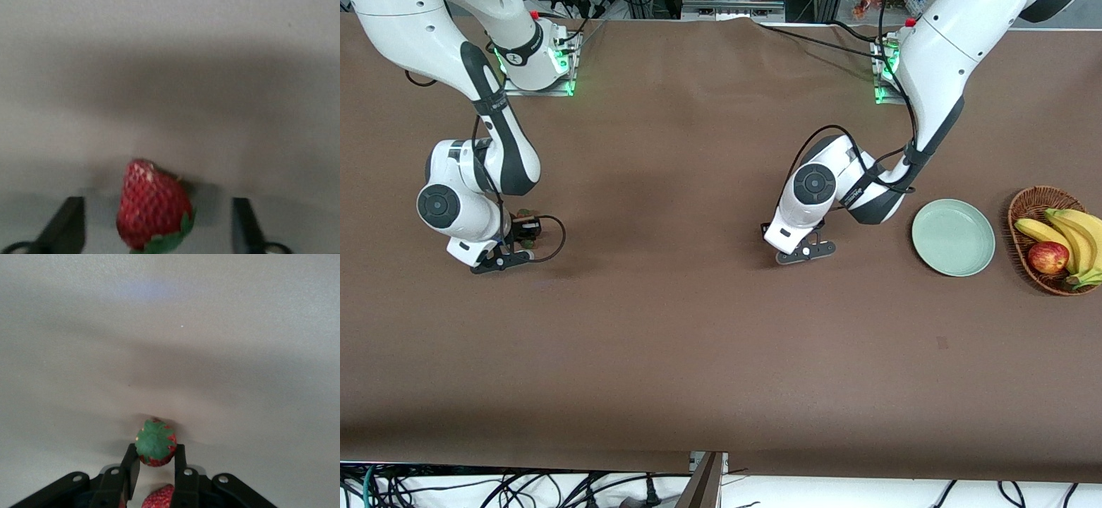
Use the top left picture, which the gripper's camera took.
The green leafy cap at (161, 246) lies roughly 1.1 in from the fingertips.
